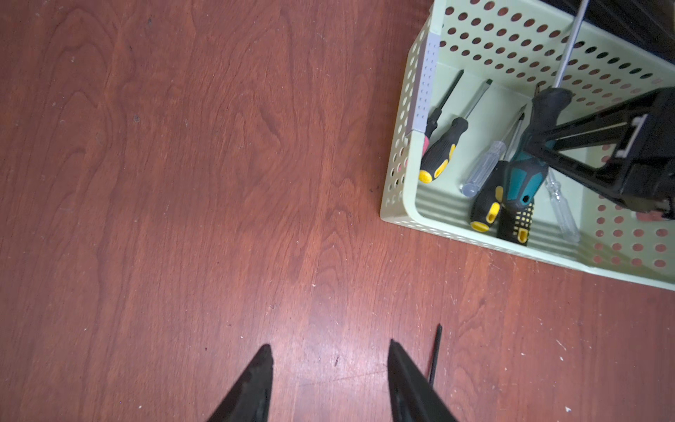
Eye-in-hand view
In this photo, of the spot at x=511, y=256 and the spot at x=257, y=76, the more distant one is the spot at x=511, y=256.
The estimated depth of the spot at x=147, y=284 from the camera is 8.5in.
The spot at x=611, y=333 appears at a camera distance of 12.0in.
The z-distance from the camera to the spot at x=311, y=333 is 9.3in.
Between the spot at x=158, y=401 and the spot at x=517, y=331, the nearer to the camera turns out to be the spot at x=158, y=401.
